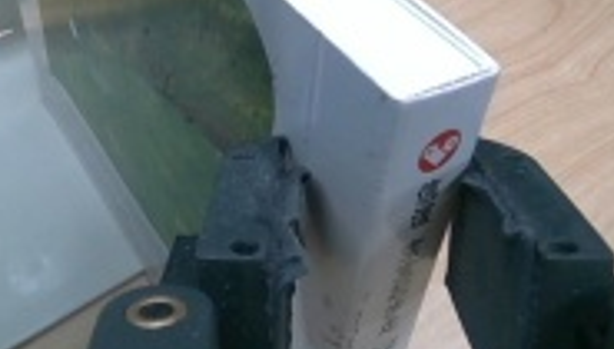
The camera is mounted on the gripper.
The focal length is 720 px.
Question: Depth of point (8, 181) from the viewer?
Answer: 23.3 centimetres

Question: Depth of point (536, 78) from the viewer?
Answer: 30.6 centimetres

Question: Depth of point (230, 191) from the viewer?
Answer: 8.5 centimetres

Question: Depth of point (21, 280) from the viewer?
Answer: 20.7 centimetres

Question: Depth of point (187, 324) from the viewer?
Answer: 6.8 centimetres

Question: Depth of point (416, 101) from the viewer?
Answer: 7.6 centimetres

